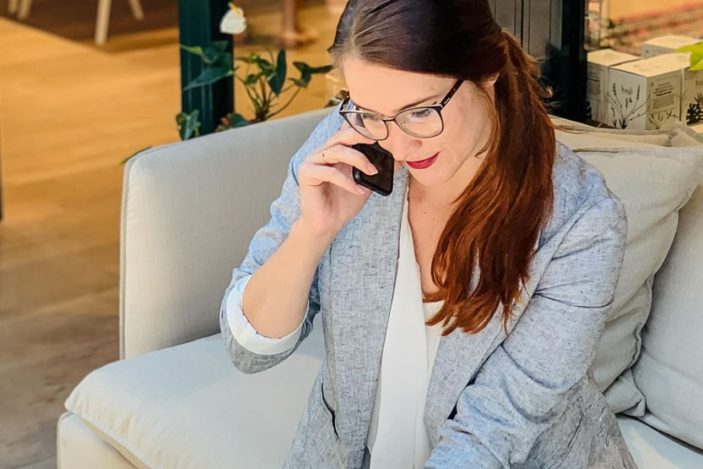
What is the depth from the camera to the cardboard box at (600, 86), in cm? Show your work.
Edges: (626, 53), (590, 119)
Physical size parallel to the image plane ≈ 13.2 cm
Size in the image = √((626 - 590)² + (119 - 53)²) = 75 px
Focal length ≈ 1350 px
Depth = focal length · physical size / size in the image = 1350 · 13.2 / 75 = 237.6 cm
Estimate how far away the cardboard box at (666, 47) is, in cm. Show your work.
Edges: (640, 50), (699, 39)
Physical size parallel to the image plane ≈ 10.6 cm
Size in the image = √((699 - 640)² + (50 - 39)²) = 60 px
Depth = focal length · physical size / size in the image = 1350 · 10.6 / 60 = 238.5 cm
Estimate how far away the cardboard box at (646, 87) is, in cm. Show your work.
Edges: (607, 92), (682, 92)
Physical size parallel to the image plane ≈ 12.7 cm
Size in the image = 682 - 607 = 75 px
Depth = focal length · physical size / size in the image = 1350 · 12.7 / 75 = 228.6 cm
